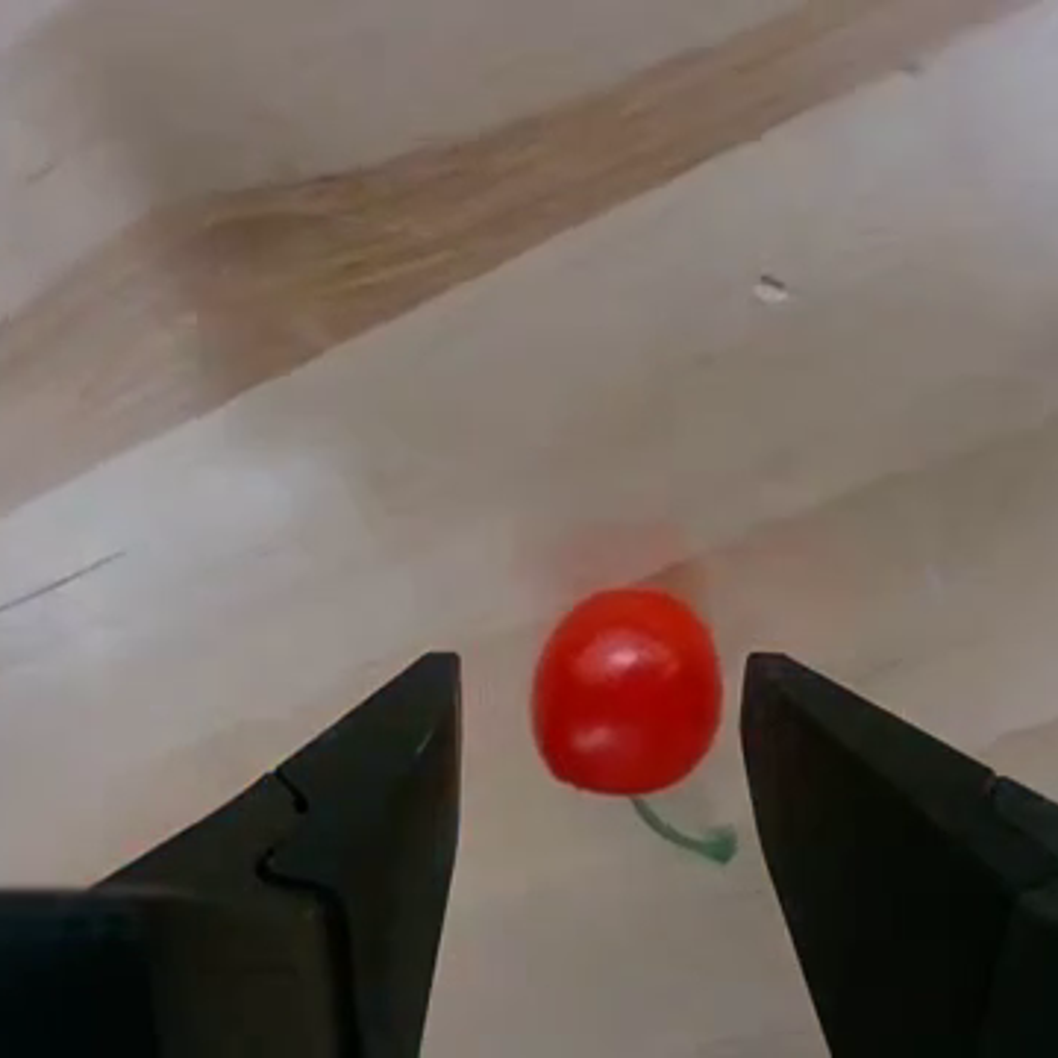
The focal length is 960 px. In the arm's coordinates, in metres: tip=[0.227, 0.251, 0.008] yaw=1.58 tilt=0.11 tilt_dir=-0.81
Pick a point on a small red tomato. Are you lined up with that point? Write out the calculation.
Small red tomato: pixel (627, 680)
Going straight down, the gripper lands at: (620, 685)
Gap right in the image: about 0.001 m
Gap up in the image: about 0.000 m
Image right, in the arm's axes = (cos(yaw), sin(yaw)) = (cos(1.58), sin(1.58)) = (-0.009, 1.000)
Image up, in the arm's axes = (-sin(yaw), cos(yaw)) = (-1.000, -0.009)
Move = gap right * image right + gap up * image up = 0.001 * (-0.009, 1.000) + 0.000 * (-1.000, -0.009) = (0.000, 0.001) m
Target = tip + move = (0.227, 0.251) + (0.000, 0.001) = (0.227, 0.252) m
Length of the move = sqrt(0.000^2 + 0.001^2) = 0.001 m
Lined up (within 0.02 m)? 0.001 < 0.02, so yes
